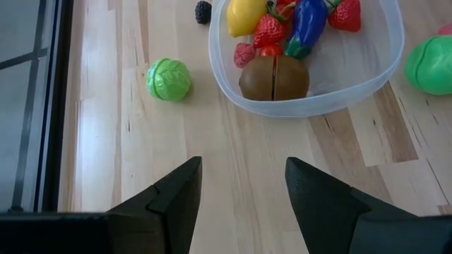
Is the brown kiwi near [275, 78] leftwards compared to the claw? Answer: no
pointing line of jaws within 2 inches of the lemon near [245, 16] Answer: no
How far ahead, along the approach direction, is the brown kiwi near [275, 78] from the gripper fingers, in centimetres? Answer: 11.1
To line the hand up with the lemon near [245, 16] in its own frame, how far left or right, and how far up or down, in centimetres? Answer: right: 0.8 / up: 8.5
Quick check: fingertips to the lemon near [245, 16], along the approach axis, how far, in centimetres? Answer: 17.1
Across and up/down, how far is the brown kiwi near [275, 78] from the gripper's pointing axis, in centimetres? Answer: right: 3.2 / up: 2.8
